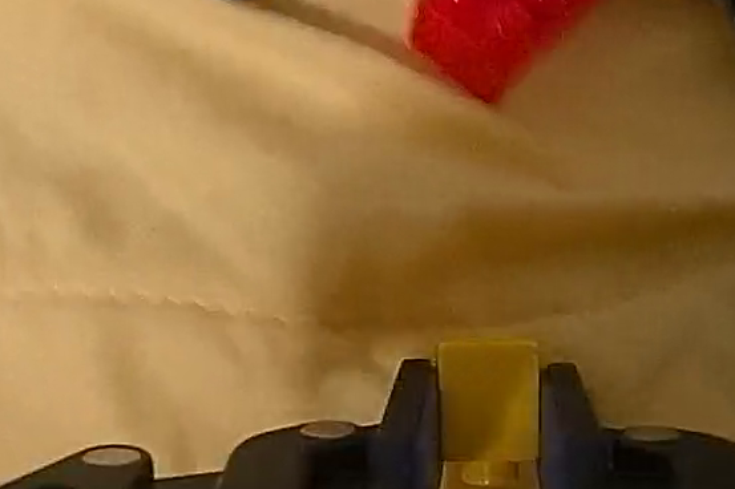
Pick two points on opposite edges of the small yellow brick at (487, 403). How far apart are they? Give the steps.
Real size ≈ 2.2 cm
Edges: (487, 339), (487, 487)
Size in the image = 487 − 339 = 148 px
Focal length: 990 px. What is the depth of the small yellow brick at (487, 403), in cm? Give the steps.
Depth = focal length × real size ÷ size in the image = 990 × 2.2 ÷ 148 = 14.7 cm
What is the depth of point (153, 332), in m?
0.160
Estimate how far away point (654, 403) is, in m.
0.174
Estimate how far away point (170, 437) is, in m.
0.153
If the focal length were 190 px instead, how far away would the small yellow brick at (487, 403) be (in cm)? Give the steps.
Depth = focal length × real size ÷ size in the image = 190 × 2.2 ÷ 148 = 2.8 cm
